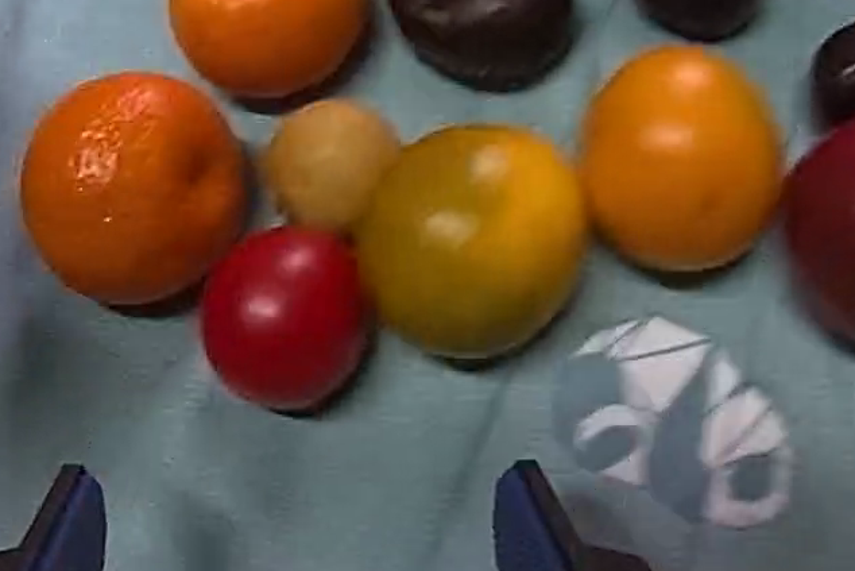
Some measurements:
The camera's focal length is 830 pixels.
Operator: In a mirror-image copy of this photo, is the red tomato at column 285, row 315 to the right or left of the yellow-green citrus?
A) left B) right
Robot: B
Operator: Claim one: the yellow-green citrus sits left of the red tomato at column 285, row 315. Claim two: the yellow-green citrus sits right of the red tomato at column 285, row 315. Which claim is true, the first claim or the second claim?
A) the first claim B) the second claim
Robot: B
